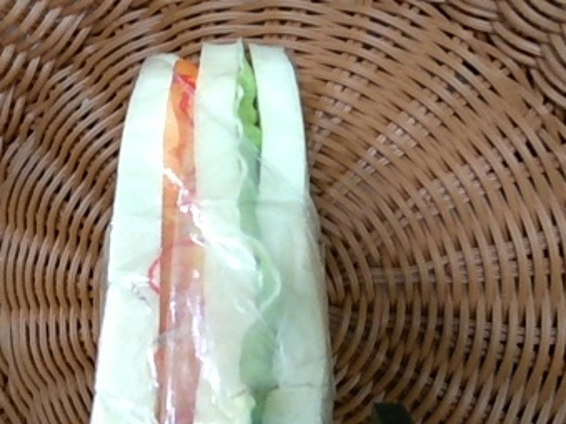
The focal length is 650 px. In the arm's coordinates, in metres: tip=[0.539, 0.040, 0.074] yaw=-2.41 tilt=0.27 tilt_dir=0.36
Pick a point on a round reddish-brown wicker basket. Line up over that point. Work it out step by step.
Round reddish-brown wicker basket: at (525, 65)
Going straight down, the gripper lands at: (176, 385)
Gap right in the image ≈ 0.093 m
Gap up in the image ≈ 0.083 m
Image right, in the arm's axes = (cos(yaw), sin(yaw)) = (cos(-2.41), sin(-2.41)) = (-0.744, -0.668)
Image up, in the arm's axes = (-sin(yaw), cos(yaw)) = (0.668, -0.744)
Move = gap right × image right + gap up × image up = 0.093 × (-0.744, -0.668) + 0.083 × (0.668, -0.744) = (-0.014, -0.124) m
Goal = tip + move = (0.539, 0.040) + (-0.014, -0.124) = (0.525, -0.084) m
Length of the move = √((-0.014)² + (-0.124)²) = 0.125 m
Lined up to begin with (within 0.02 m)? 0.125 ≥ 0.02, so no
